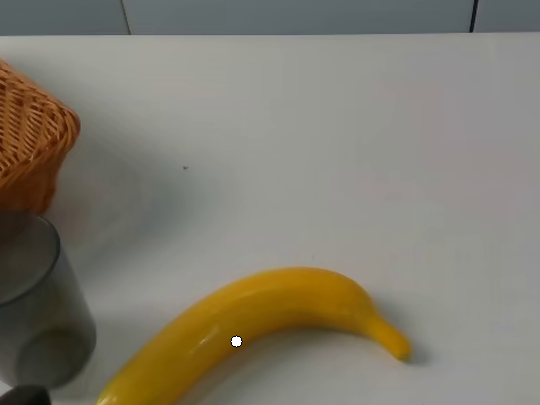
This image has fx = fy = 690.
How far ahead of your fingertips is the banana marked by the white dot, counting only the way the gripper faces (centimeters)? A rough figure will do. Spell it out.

Twenty-six centimetres

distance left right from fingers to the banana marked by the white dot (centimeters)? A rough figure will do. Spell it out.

Left three centimetres

